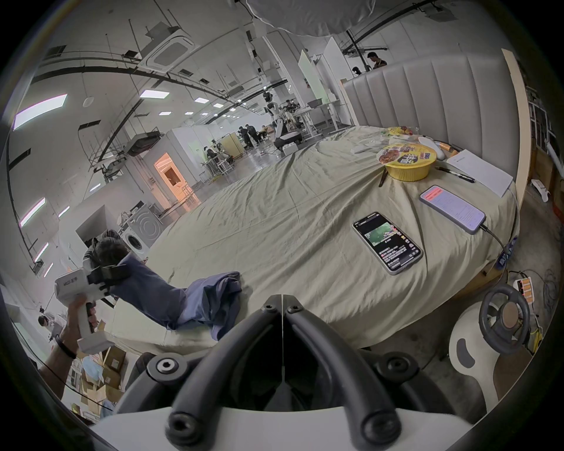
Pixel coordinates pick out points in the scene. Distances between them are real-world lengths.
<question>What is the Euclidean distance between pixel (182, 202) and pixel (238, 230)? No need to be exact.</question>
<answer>Best guess: 650 centimeters.</answer>
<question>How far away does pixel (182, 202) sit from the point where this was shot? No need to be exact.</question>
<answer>580 centimeters.</answer>
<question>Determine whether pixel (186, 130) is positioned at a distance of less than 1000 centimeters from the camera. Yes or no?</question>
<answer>Yes.</answer>
